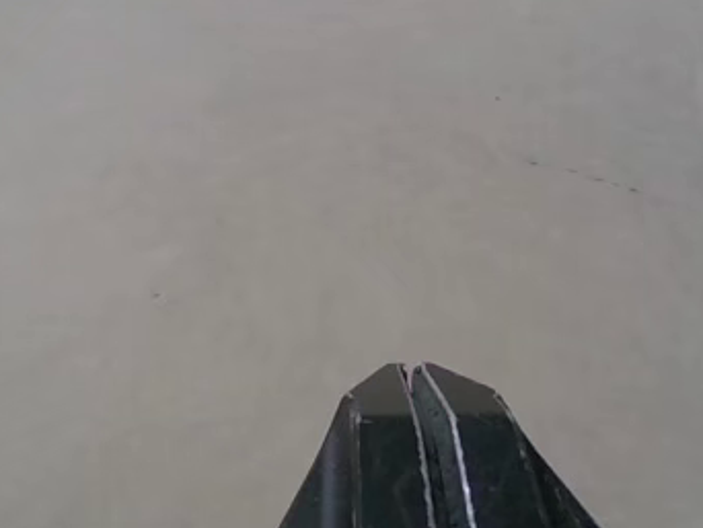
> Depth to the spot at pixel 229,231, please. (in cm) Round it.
17 cm
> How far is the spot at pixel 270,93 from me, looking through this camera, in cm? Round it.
20 cm
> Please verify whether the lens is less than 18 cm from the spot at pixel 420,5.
nope
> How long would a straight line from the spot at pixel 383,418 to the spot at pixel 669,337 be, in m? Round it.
0.12 m
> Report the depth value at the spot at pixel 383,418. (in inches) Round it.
3 in
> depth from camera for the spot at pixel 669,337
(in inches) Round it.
7 in
